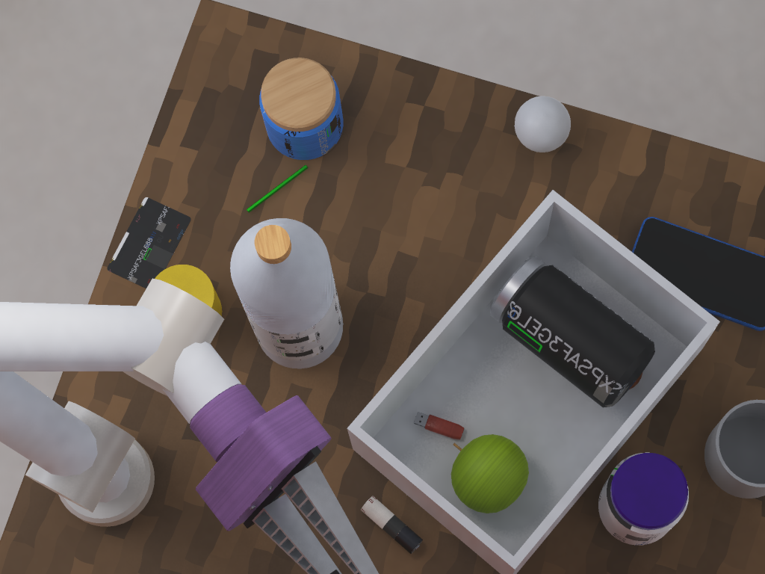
- What's the depth of pixel column 462, row 347 in this frame? No need to be exact.
- From the look of it, pixel column 462, row 347 is 184 cm from the camera.
- Depth reading at the battery near column 391, row 525? No need to be exact.
- The battery near column 391, row 525 appears at a camera distance of 178 cm.
- Hey, which is nearer the camera, pixel column 405, row 394 or pixel column 69, row 306?
- Of pixel column 405, row 394 and pixel column 69, row 306, the shallower in depth is pixel column 69, row 306.
- Are the camera and the USB stick near column 439, row 425 separated by more than 100 cm?
- Yes
- What's the z-distance of the jar near column 572, row 331 from the camera? No need to be exact.
- The jar near column 572, row 331 appears at a camera distance of 172 cm.
- What is the distance between the camera and pixel column 403, row 452? No need to be exact.
- Seen from the camera, pixel column 403, row 452 lies at a depth of 181 cm.
- Along the viewing direction, how far away is pixel column 618, row 307? No need to be exact.
- Measured from the camera, pixel column 618, row 307 is 184 cm away.
